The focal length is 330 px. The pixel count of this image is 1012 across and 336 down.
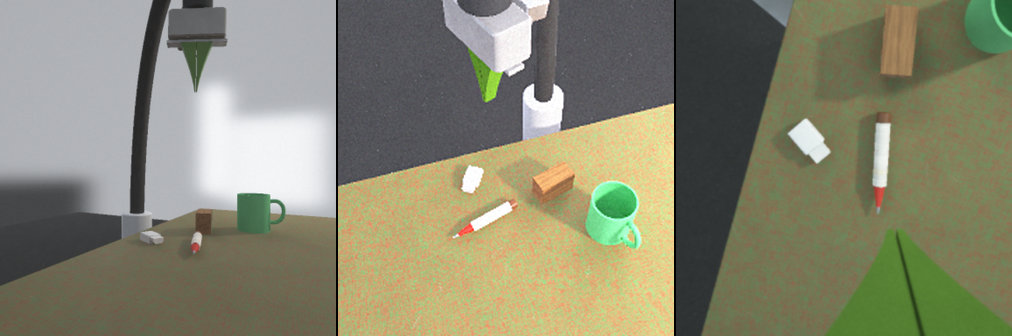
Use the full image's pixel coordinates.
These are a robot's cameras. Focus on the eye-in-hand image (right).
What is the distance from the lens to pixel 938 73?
401 mm

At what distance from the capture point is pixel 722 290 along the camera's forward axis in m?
0.493

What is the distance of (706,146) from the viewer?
4.464 feet

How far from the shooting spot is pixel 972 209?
435 millimetres

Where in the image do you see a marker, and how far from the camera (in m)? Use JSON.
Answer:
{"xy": [881, 155], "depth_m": 0.412}

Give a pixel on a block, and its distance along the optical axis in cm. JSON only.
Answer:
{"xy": [898, 41], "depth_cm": 35.2}

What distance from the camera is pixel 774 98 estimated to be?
1.397 feet

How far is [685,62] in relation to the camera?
1295 millimetres

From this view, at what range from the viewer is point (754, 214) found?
463 mm

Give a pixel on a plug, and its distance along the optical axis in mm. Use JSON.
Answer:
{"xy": [809, 140], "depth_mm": 416}

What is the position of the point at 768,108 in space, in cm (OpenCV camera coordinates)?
(-9.8, -7.8, 42.9)

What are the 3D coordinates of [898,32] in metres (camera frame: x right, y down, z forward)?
(0.060, -0.149, 0.349)

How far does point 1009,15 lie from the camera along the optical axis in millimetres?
376
